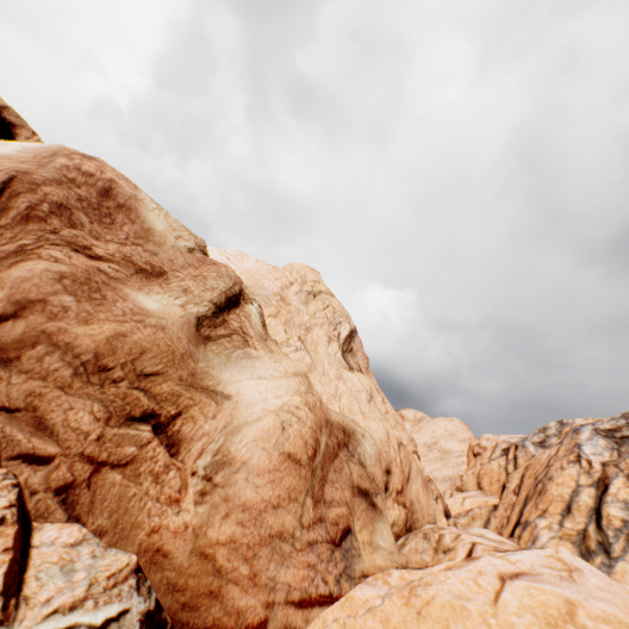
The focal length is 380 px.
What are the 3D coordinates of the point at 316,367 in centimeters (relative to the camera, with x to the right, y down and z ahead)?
(10, 260, 1811)

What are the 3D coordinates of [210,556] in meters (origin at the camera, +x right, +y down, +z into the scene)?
(-2.48, 5.81, 8.81)

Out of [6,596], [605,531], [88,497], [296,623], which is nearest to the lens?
[6,596]

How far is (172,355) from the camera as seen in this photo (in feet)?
34.7

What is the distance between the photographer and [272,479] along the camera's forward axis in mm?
9797

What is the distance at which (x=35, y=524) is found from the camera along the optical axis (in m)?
8.32

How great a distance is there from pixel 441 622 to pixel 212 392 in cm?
805

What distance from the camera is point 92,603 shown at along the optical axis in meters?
7.15

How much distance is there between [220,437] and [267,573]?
3582 millimetres

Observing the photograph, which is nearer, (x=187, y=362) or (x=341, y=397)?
(x=187, y=362)

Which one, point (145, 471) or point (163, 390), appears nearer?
point (145, 471)

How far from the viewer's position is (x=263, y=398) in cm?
1093

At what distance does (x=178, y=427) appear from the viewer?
974cm

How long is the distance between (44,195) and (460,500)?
40155mm

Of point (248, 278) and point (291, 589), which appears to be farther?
point (248, 278)

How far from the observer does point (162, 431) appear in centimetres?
947

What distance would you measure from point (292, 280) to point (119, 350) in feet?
42.9

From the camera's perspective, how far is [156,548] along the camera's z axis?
28.4ft

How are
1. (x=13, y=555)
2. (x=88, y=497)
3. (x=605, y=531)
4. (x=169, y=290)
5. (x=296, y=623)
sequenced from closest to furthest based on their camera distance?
(x=13, y=555)
(x=88, y=497)
(x=296, y=623)
(x=169, y=290)
(x=605, y=531)

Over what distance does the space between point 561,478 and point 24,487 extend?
82.7 feet

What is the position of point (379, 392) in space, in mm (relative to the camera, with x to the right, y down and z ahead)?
(3623, 4418, 20846)

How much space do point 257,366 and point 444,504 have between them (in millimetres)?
15260

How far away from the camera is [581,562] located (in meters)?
9.26
